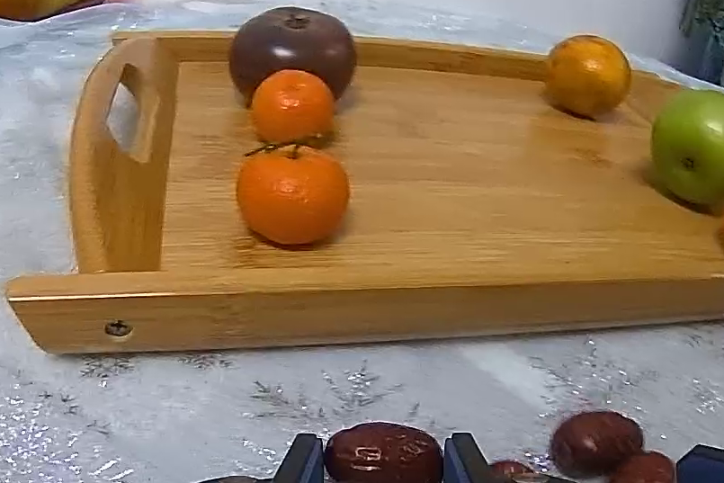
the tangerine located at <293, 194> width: 1.5 inches
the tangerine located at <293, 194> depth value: 8.5 inches
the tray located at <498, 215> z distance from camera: 10.8 inches
